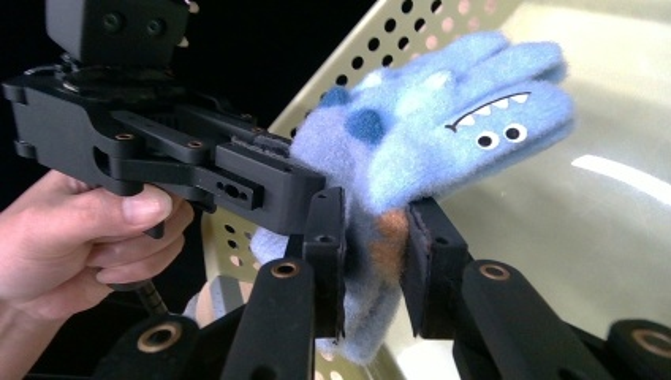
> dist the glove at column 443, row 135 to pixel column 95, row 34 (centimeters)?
About 14.7 centimeters.
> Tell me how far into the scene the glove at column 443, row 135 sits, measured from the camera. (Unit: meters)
Maybe 0.090 meters.
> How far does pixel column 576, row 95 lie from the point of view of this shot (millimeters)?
191 millimeters, roughly.
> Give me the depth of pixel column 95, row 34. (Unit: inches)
Depth: 5.6 inches.
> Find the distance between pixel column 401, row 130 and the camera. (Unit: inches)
Somewhere near 3.9 inches.
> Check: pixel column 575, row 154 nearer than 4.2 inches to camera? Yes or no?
no
